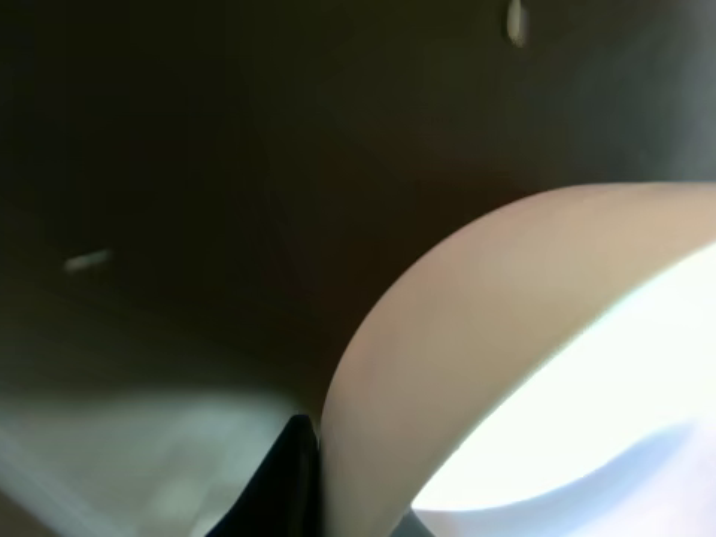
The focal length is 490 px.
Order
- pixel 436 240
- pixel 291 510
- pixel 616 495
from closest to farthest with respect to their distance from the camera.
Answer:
pixel 291 510, pixel 436 240, pixel 616 495

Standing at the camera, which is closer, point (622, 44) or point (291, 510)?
point (291, 510)

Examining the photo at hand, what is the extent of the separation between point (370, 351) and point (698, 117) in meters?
0.093

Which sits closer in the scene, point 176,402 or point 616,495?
point 176,402

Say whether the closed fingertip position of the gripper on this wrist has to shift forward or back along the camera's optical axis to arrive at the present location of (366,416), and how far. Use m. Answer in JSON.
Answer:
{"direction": "back", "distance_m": 0.018}

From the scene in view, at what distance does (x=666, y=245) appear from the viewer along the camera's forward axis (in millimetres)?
59

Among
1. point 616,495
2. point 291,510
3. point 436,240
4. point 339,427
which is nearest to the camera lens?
point 291,510

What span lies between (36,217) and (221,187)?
30 millimetres

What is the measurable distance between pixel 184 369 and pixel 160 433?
0.057 ft

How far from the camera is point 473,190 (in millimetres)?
102

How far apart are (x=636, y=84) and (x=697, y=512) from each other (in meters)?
0.115

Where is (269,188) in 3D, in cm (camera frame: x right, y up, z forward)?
(-1.6, 1.4, 8.6)

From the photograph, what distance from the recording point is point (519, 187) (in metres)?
0.106

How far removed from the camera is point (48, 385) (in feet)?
0.286

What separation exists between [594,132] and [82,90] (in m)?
0.098

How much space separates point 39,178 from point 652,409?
0.146m

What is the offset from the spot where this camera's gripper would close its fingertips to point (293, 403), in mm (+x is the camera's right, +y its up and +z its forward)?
(-7, 3, 15)

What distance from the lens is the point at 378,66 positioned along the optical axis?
8.3cm

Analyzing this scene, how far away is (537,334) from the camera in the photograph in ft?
0.207

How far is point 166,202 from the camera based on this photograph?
0.263 feet

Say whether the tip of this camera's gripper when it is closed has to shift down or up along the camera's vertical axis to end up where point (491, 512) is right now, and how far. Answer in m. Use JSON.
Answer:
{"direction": "down", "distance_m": 0.030}

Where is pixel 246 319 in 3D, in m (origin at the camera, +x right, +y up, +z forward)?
(-0.022, -0.010, 0.096)

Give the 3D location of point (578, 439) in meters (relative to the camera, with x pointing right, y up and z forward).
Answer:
(0.056, -0.044, 0.127)

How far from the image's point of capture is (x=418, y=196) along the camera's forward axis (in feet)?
0.320

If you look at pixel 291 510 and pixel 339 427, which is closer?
pixel 291 510

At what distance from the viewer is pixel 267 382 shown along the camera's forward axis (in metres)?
0.105

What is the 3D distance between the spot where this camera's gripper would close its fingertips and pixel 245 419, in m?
0.022
